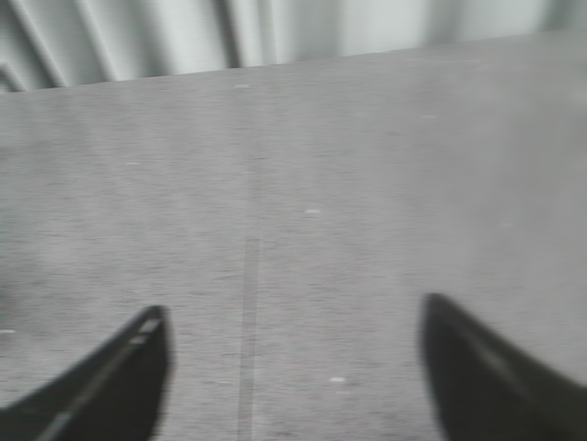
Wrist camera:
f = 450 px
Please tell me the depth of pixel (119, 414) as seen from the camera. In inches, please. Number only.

3.3

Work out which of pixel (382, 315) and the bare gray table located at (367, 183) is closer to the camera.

pixel (382, 315)

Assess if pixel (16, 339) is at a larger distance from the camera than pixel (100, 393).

yes

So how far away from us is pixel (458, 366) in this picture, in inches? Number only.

3.6

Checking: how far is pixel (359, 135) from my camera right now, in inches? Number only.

21.7

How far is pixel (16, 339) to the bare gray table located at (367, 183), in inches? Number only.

14.7

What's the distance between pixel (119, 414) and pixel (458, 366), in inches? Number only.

2.6

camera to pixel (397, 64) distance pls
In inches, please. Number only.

25.4

